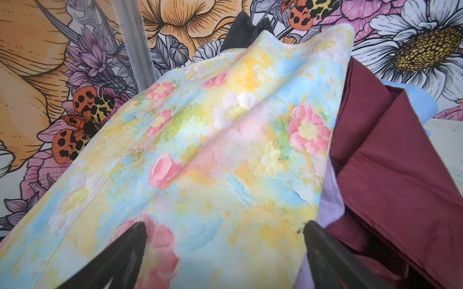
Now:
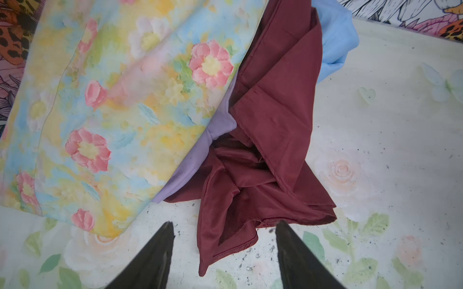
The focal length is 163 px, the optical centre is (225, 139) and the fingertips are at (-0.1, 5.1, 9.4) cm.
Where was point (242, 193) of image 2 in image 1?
out of view
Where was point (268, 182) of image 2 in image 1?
out of view
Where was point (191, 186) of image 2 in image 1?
out of view
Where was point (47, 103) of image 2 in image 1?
[91, 190]
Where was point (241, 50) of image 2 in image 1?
[333, 116]
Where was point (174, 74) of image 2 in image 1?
[272, 136]
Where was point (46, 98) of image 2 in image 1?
[93, 183]
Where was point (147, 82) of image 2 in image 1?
[244, 144]
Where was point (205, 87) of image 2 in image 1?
[306, 152]
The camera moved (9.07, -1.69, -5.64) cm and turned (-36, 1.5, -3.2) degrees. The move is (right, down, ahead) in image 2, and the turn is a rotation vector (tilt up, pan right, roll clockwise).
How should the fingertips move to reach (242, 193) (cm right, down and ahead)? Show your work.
In image 1: out of view, so can't triangulate
Depth by eye ≈ 22.8 cm
Right of the camera ≈ 2.4 cm
Down from the camera ≈ 7.1 cm
From the fingertips = (right, down, depth) − fingertips = (2.4, 7.1, 22.8) − (-0.1, 5.1, 9.4) = (2.5, 2.0, 13.4) cm
If I closed now, would that point be between the fingertips? no
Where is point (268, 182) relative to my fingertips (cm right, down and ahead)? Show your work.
In image 1: out of view, so can't triangulate
Depth by eye ≈ 22.7 cm
Right of the camera ≈ 5.9 cm
Down from the camera ≈ 5.6 cm
From the fingertips = (right, down, depth) − fingertips = (5.9, 5.6, 22.7) − (-0.1, 5.1, 9.4) = (6.0, 0.5, 13.3) cm
If I closed now, would that point be between the fingertips? no
